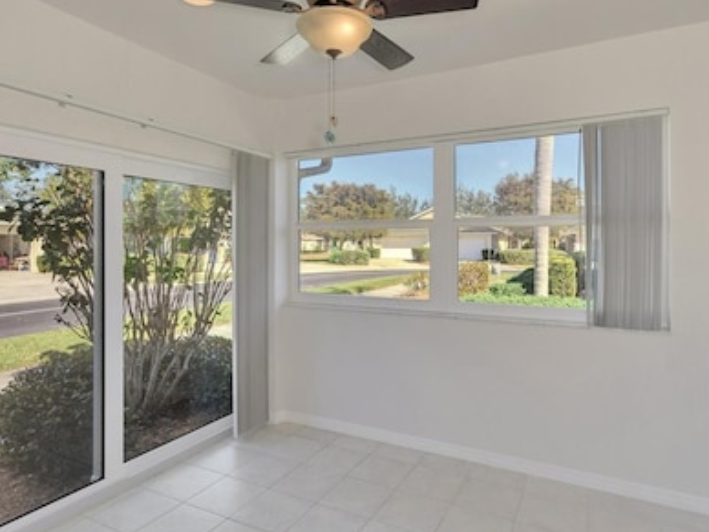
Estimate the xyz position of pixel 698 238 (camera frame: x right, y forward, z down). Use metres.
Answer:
(1.83, 2.43, -0.15)

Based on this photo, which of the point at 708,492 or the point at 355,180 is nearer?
the point at 708,492

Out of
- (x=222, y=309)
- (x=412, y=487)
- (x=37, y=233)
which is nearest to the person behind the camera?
(x=37, y=233)

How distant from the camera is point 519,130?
2829 millimetres

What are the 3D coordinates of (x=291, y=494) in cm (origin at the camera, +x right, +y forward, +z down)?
(-36, 269, 130)

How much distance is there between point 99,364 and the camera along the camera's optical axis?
2615 millimetres

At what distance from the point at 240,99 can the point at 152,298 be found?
5.11ft

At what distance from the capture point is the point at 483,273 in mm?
3078

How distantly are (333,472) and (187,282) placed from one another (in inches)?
62.2

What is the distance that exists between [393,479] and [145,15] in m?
2.93

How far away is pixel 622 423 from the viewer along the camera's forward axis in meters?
2.66

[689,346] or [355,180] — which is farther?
[355,180]

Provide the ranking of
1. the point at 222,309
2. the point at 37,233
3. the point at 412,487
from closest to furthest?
the point at 37,233 < the point at 412,487 < the point at 222,309

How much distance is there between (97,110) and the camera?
231cm

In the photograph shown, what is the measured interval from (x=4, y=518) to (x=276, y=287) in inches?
82.0

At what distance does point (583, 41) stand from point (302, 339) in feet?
9.16

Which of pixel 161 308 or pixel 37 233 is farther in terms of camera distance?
pixel 161 308

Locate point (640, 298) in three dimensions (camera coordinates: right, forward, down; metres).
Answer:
(1.58, 2.55, 0.17)

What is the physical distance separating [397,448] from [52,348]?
2.25 m

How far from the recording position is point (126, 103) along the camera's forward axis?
2509mm

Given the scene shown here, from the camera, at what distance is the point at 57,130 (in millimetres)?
2237

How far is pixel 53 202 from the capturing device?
2.36 m

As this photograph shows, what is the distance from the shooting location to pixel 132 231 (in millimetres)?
2744
